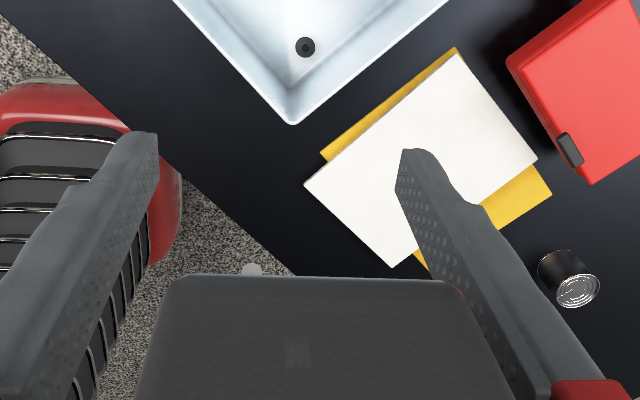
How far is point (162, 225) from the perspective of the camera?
4.504 feet

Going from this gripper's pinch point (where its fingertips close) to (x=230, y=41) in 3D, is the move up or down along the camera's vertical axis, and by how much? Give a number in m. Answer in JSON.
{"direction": "up", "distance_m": 0.142}

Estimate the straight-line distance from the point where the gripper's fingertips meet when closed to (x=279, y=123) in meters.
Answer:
0.435

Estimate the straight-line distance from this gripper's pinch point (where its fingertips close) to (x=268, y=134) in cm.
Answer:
44.0

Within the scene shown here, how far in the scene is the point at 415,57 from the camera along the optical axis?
567 mm

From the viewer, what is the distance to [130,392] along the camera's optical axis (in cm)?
201.4

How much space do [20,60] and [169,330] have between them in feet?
5.165

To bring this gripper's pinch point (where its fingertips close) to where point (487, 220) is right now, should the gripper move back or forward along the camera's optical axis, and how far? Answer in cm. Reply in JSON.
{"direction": "back", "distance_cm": 3.8}

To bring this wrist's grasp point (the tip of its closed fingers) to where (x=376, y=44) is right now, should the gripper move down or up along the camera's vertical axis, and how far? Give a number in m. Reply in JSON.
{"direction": "up", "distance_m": 0.136}

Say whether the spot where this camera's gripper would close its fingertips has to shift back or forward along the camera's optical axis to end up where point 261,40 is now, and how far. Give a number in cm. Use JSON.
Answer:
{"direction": "forward", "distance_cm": 37.2}

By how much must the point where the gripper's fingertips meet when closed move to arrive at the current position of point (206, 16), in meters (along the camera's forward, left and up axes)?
(0.295, 0.093, 0.159)

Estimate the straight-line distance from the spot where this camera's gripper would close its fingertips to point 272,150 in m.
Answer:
0.448

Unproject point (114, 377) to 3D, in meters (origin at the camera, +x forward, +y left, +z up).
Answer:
(1.964, 0.818, -0.706)

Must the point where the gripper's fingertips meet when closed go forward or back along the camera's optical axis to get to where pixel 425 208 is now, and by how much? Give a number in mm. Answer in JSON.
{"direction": "back", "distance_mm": 28}

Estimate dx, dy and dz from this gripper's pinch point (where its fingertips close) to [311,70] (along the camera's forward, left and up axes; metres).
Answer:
(0.392, -0.003, 0.134)

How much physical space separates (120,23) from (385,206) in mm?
375

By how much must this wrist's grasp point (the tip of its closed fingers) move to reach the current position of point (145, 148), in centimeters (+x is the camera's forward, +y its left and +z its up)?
(-2.0, 3.9, 0.3)

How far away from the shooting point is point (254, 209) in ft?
2.133

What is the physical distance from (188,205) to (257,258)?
308 millimetres

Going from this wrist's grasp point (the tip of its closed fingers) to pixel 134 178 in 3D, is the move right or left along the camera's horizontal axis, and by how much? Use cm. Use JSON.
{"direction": "left", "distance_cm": 3.7}
